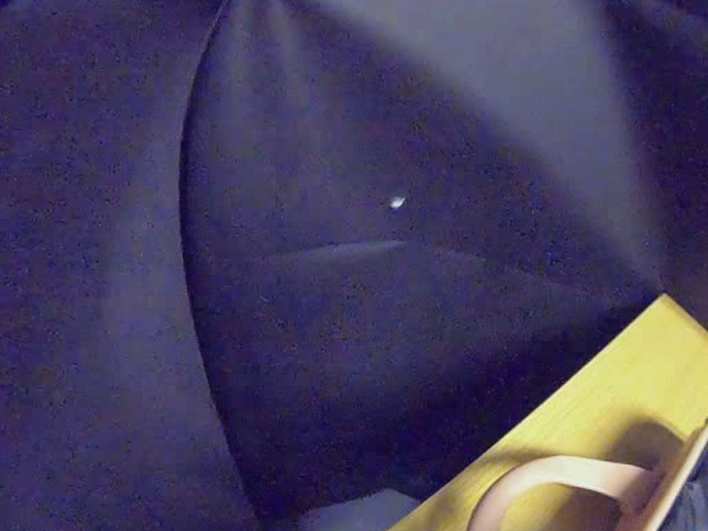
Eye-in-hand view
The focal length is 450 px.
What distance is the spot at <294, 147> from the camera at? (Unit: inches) Approximately 12.6 inches
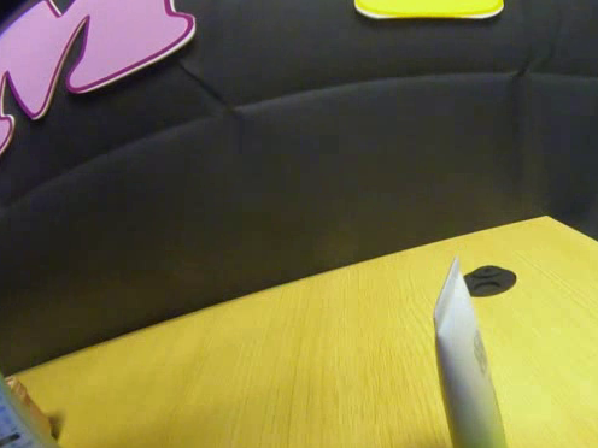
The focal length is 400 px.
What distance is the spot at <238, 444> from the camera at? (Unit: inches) Approximately 8.6 inches
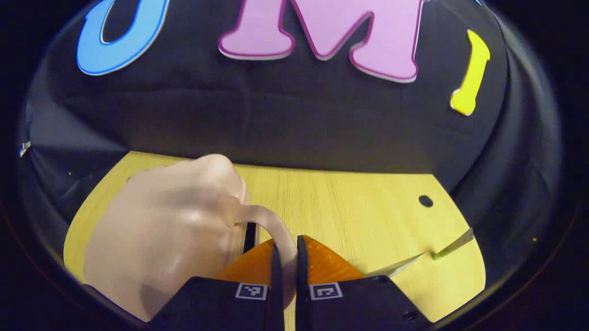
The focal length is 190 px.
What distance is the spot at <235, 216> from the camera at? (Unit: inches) Approximately 6.2 inches
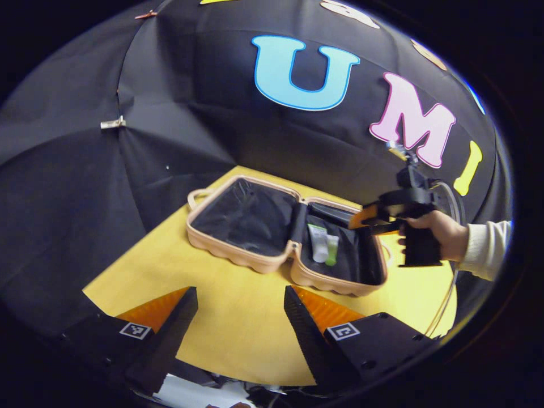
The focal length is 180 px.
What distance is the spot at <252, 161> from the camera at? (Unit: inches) Approximately 28.0 inches
